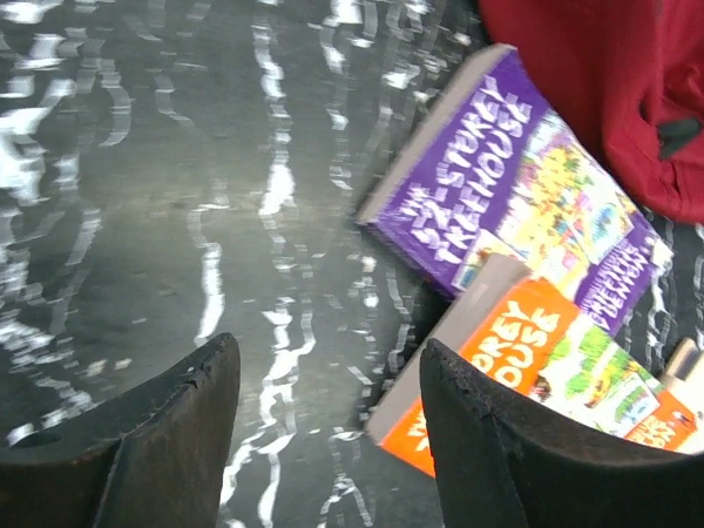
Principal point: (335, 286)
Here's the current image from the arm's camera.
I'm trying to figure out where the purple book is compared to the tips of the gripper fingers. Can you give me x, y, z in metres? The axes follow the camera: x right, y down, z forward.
(0.098, -0.077, 0.153)
